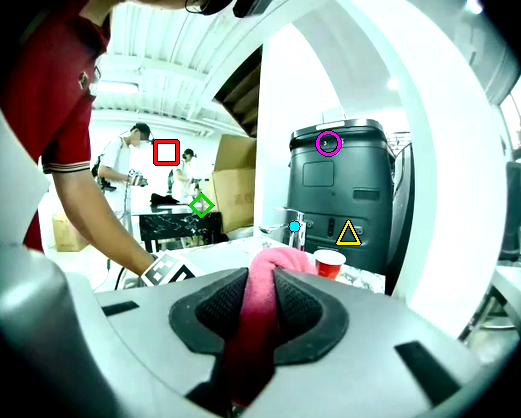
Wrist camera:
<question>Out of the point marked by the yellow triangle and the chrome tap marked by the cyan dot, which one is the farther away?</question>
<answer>point marked by the yellow triangle</answer>
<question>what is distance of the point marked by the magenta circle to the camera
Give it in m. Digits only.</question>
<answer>0.530</answer>
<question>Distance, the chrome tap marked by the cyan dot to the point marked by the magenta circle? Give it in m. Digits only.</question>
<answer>0.486</answer>
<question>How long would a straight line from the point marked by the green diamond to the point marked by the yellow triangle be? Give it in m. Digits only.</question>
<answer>1.127</answer>
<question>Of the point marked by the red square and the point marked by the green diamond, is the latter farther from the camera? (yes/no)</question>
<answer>No.</answer>
